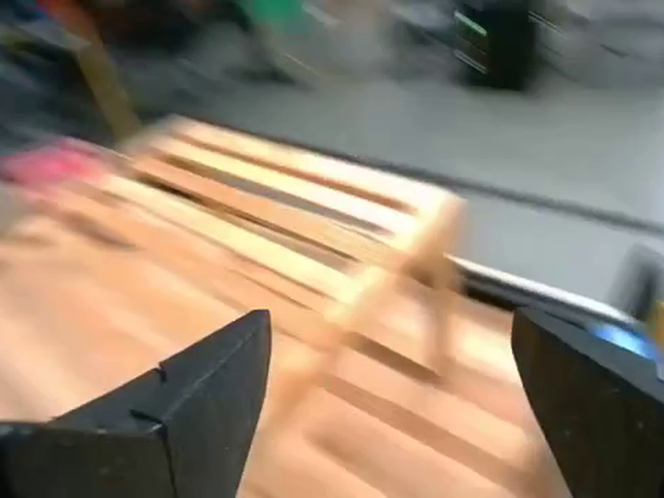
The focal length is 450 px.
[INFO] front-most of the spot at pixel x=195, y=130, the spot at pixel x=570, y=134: spot at pixel x=195, y=130
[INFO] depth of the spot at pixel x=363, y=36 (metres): 2.6
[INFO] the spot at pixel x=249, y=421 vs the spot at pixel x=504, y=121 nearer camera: spot at pixel x=249, y=421
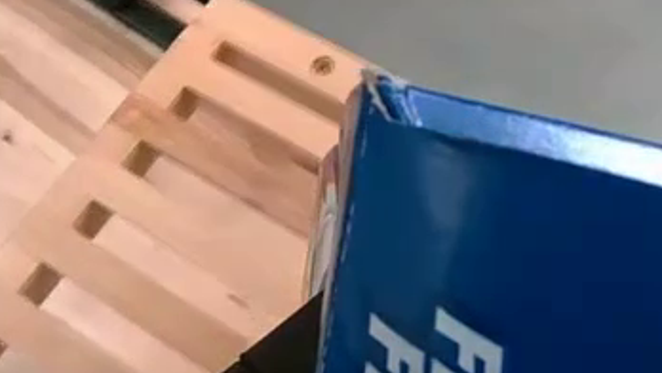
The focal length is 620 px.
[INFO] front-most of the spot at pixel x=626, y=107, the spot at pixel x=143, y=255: spot at pixel x=143, y=255
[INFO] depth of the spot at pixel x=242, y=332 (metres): 0.2
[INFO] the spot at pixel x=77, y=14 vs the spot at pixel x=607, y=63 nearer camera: spot at pixel x=77, y=14
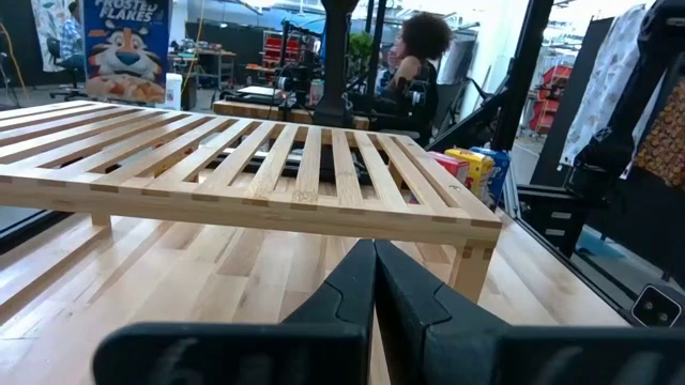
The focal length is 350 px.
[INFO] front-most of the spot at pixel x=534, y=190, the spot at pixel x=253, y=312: spot at pixel x=253, y=312
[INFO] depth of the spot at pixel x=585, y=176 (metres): 0.8
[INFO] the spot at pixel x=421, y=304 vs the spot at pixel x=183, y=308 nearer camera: spot at pixel x=421, y=304
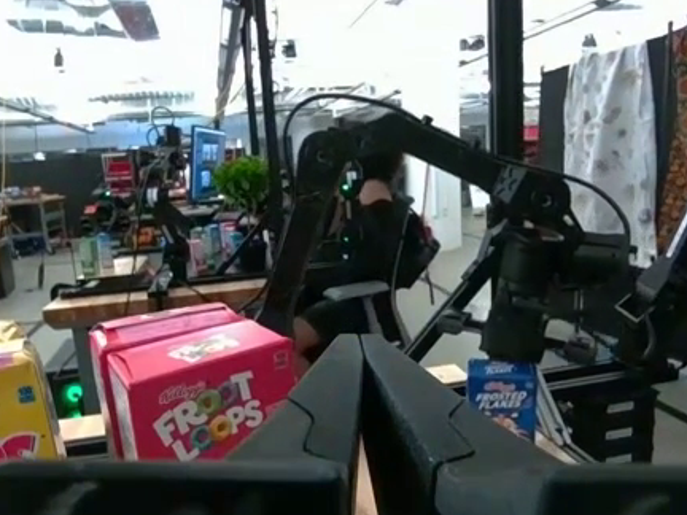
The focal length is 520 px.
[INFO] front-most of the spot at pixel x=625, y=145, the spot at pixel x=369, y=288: spot at pixel x=369, y=288
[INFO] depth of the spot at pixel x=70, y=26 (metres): 4.6
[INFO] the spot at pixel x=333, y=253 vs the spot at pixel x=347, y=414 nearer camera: spot at pixel x=347, y=414
